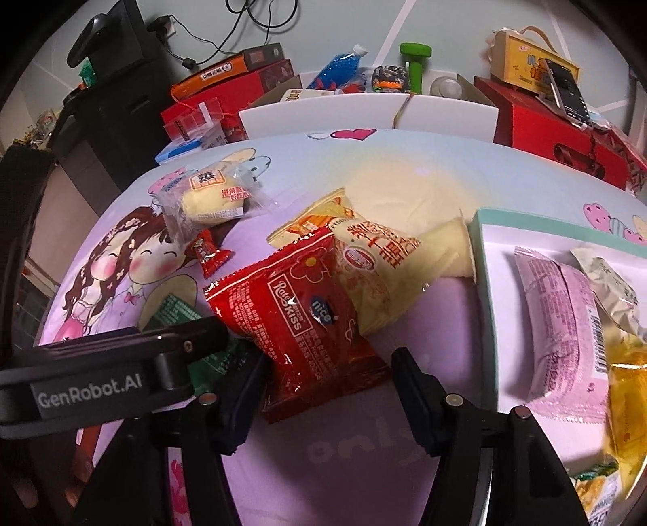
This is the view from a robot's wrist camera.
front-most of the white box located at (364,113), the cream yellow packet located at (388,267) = cream yellow packet
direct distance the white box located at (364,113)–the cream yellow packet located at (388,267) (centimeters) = 29.9
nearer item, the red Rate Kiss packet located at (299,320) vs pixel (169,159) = red Rate Kiss packet located at (299,320)
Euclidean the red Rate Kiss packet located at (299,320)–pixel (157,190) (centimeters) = 35.1
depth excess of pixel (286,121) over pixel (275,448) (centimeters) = 22.1
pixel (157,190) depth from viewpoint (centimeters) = 29.5
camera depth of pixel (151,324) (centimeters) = 13.8
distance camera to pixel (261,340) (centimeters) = 10.4
